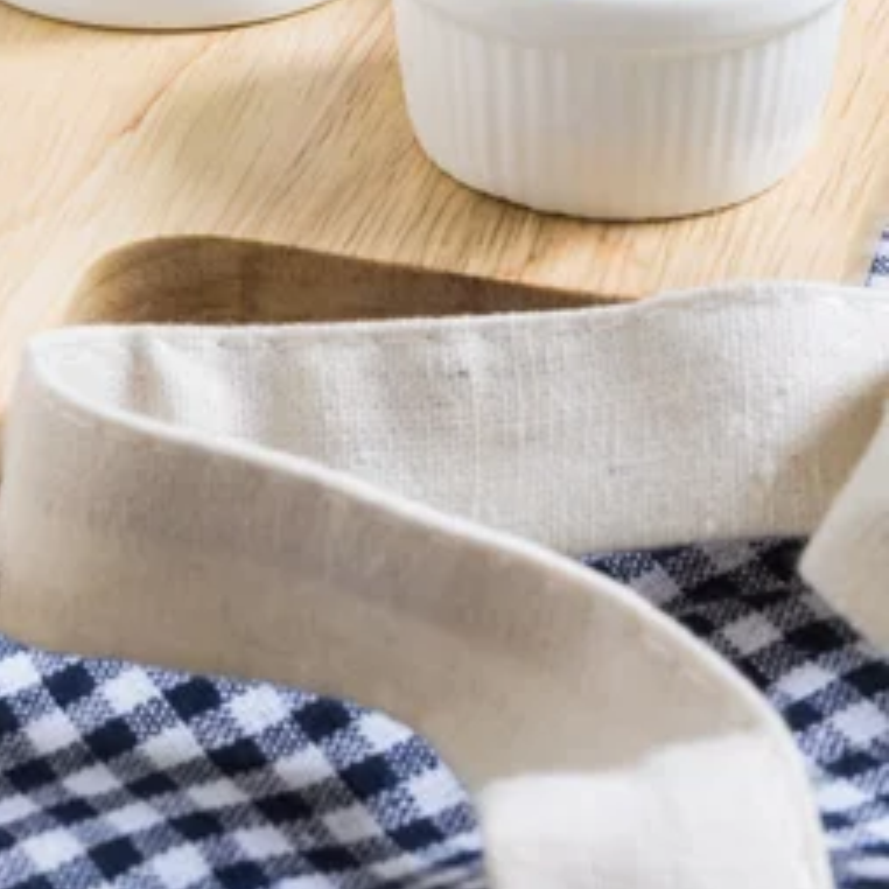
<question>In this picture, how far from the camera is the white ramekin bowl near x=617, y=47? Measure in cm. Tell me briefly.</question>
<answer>The camera is 66.6cm from the white ramekin bowl near x=617, y=47.</answer>
